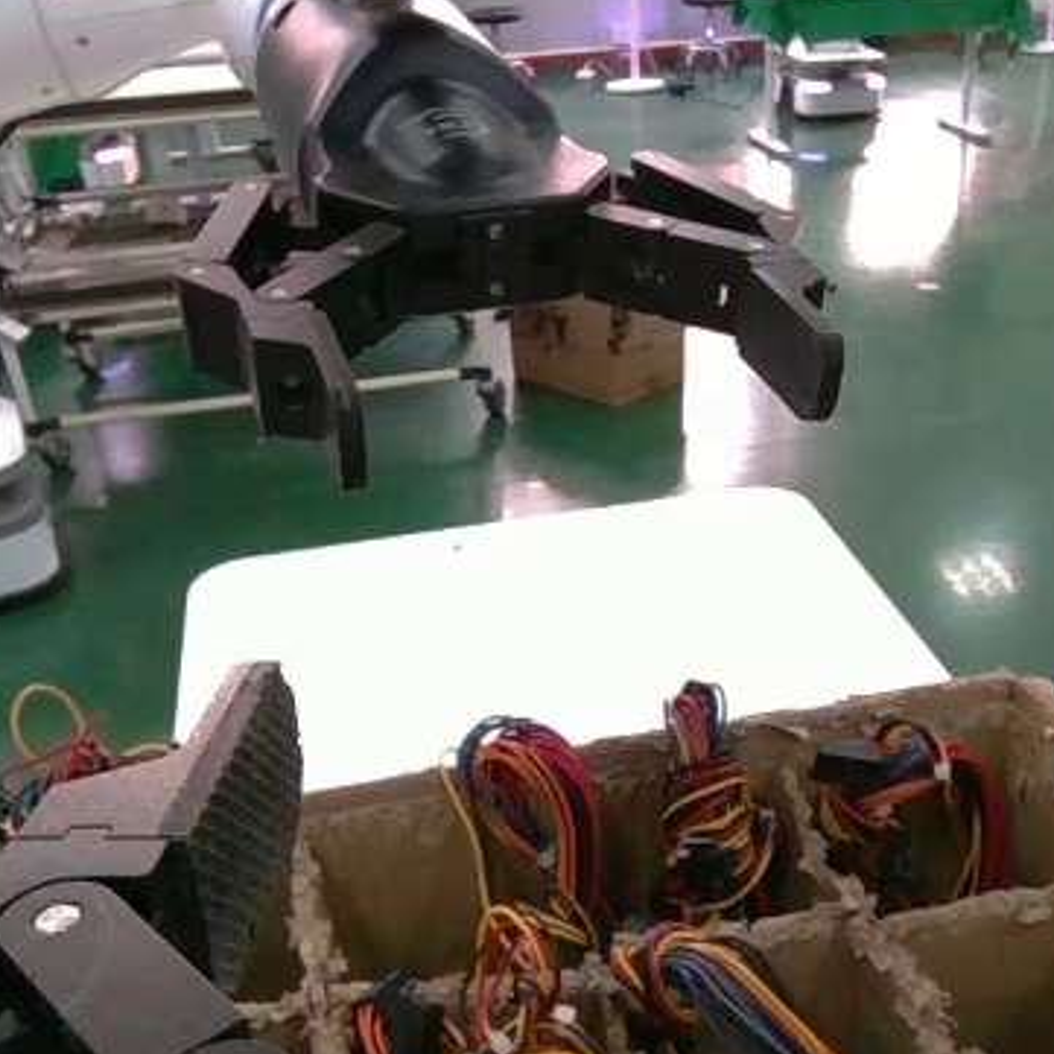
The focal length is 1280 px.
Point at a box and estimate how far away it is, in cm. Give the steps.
Pixel: (594, 351)
Edges: (511, 331), (681, 373)
Size in pixels = √((681 - 511)² + (373 - 331)²) = 175 px
Actual size ≈ 47.9 cm
Distance from the camera = focal length × actual size / size in pixels = 1280 × 47.9 / 175 = 350.4 cm
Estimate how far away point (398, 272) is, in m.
0.318
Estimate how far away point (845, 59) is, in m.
5.968
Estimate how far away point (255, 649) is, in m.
1.034
